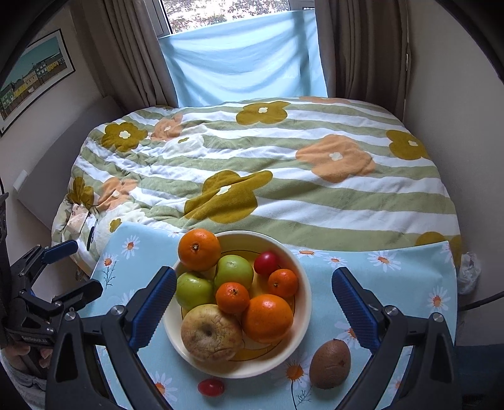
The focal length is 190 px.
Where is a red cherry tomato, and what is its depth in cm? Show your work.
Position in the image: (266, 262)
Edge pixels: (255, 271), (276, 256)
Apparent size = sqrt((276 - 255)**2 + (271 - 256)**2) = 26 px
True size ~ 3.4 cm
Distance from the camera = focal length * true size / apparent size = 190 * 3.4 / 26 = 24.8 cm
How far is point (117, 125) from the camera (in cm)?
93.2
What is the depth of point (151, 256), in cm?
32.3
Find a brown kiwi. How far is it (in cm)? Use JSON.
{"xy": [329, 367], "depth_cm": 15.2}
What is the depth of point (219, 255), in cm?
24.7
